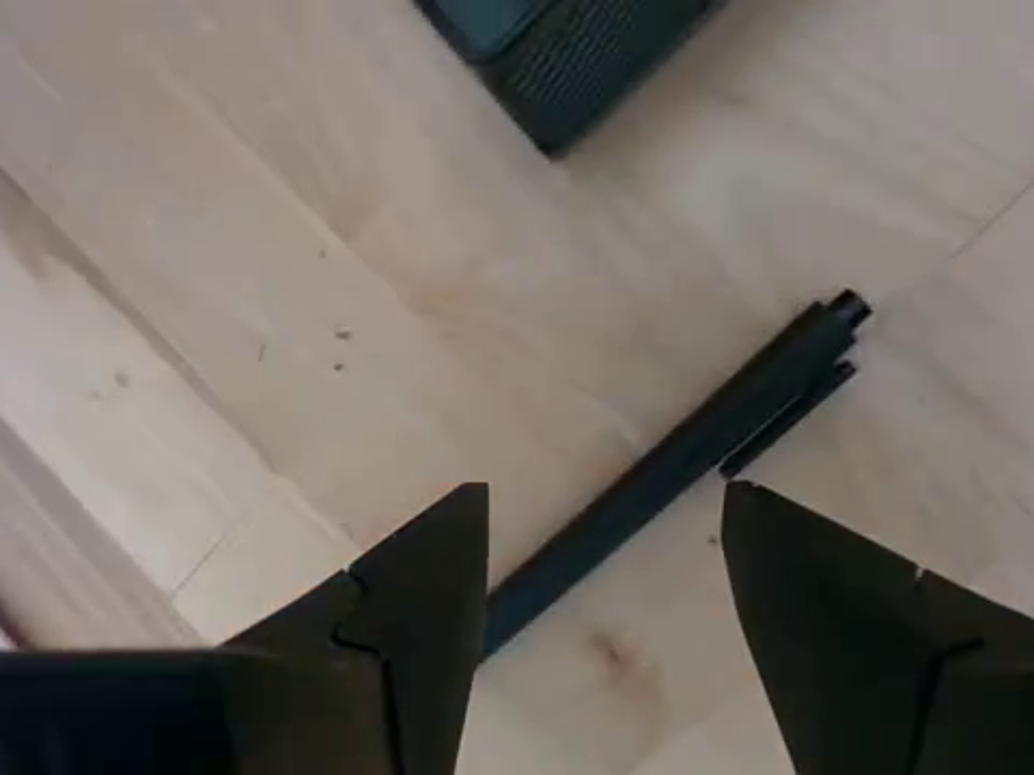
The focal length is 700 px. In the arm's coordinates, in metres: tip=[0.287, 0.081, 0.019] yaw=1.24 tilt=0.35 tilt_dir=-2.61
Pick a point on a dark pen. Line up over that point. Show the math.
Dark pen: at (675, 474)
Going straight down, the gripper lands at: (629, 466)
Gap right in the image ≈ 0.009 m
Gap up in the image ≈ -0.001 m
Image right, in the arm's axes = (cos(yaw), sin(yaw)) = (cos(1.24), sin(1.24)) = (0.325, 0.946)
Image up, in the arm's axes = (-sin(yaw), cos(yaw)) = (-0.946, 0.325)
Move = gap right × image right + gap up × image up = 0.009 × (0.325, 0.946) + (-0.001) × (-0.946, 0.325) = (0.004, 0.008) m
Target = tip + move = (0.287, 0.081) + (0.004, 0.008) = (0.291, 0.089) m
Length of the move = √(0.004² + 0.008²) = 0.009 m
Lined up before moving (within 0.02 m)? 0.009 < 0.02, so yes
